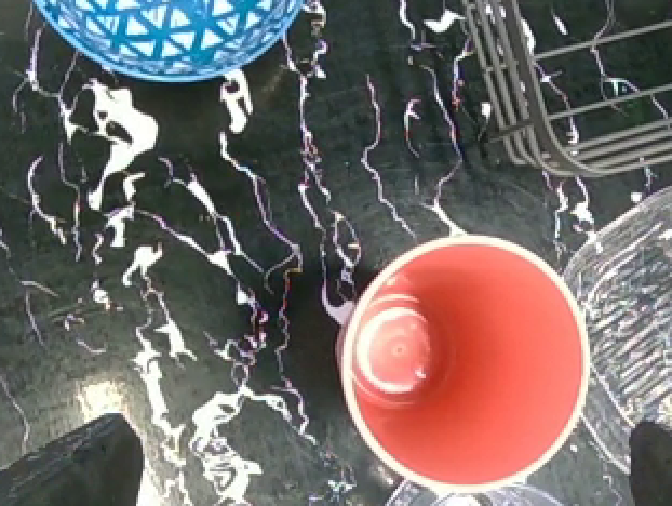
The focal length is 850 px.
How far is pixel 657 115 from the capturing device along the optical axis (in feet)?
1.431

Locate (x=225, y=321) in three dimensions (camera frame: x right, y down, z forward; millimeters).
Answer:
(-51, 33, 400)

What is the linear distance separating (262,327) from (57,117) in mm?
133

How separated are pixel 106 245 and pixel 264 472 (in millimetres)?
128

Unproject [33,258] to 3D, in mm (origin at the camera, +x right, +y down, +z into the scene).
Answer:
(-136, 3, 392)

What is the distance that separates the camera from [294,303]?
0.405m

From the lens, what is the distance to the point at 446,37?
42.4 cm

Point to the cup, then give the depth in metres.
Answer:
(461, 364), 0.394 metres

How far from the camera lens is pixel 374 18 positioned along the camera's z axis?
42.0 cm

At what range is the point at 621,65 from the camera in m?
0.434

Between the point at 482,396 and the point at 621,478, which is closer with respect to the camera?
the point at 482,396

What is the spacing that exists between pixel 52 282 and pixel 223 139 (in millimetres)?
102

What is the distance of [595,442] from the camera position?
1.368 feet

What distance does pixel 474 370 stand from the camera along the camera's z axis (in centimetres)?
37.6

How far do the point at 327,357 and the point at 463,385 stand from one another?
6.7 cm

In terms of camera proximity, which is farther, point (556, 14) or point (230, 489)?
point (556, 14)

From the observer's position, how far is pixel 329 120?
1.357 feet

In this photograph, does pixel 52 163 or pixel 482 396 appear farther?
pixel 52 163
